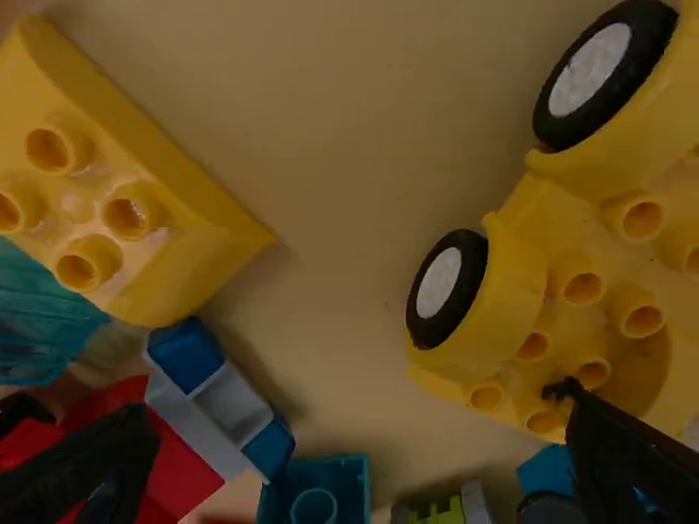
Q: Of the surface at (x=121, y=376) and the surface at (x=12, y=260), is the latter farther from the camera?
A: No
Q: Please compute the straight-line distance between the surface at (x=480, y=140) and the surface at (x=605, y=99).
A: About 3.2 centimetres
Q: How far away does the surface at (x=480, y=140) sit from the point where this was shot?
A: About 9.6 centimetres
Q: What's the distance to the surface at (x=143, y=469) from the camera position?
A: About 9.0 centimetres
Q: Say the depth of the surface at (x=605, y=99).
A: About 6.6 centimetres
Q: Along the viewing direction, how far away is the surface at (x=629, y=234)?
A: About 7.5 centimetres
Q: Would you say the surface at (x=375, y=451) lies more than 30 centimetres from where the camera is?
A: No
